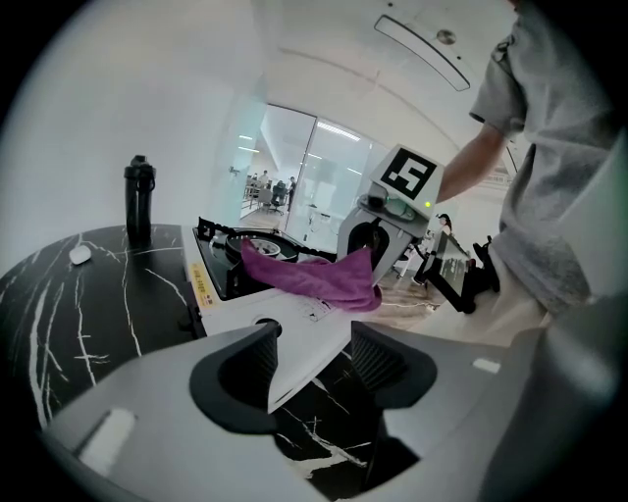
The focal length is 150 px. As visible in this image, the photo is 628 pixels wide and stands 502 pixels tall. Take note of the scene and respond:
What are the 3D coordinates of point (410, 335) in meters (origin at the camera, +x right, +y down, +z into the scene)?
(0.049, 0.042, 0.061)

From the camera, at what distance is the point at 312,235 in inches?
124.32

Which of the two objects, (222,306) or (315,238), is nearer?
(222,306)

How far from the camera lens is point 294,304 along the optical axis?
0.152m

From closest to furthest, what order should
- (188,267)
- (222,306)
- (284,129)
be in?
(222,306) < (188,267) < (284,129)

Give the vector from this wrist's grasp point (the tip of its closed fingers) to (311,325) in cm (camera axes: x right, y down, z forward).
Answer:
(-0.9, 1.6, 2.2)

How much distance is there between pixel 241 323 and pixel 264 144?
334.1 cm

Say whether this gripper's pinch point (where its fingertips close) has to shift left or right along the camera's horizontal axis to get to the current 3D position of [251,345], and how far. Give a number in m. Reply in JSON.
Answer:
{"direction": "left", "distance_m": 0.039}

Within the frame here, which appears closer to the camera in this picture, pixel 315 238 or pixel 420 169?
pixel 420 169

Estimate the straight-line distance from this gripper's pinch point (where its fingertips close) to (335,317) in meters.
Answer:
0.047

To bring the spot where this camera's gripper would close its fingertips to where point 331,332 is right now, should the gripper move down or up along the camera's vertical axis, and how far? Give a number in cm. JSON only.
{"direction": "down", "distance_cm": 2.4}

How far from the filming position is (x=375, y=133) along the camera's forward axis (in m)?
2.224

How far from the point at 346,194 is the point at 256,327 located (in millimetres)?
3142

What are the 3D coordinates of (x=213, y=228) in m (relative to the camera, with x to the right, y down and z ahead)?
(-0.196, -0.046, 0.257)

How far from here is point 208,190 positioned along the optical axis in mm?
1325

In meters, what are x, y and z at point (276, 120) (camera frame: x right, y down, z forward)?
(-0.687, -2.468, 2.177)

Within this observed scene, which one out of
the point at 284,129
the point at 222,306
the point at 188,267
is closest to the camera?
the point at 222,306

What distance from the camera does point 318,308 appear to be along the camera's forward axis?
0.510 ft

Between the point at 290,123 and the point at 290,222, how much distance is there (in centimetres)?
198.3

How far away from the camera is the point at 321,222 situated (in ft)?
10.028

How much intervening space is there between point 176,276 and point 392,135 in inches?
138.91

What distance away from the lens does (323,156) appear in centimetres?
258.4

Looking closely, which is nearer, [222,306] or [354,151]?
[222,306]

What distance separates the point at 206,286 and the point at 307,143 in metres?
3.145

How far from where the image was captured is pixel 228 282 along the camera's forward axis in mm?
137

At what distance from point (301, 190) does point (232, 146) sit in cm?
164.8

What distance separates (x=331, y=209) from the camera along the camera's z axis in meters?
3.006
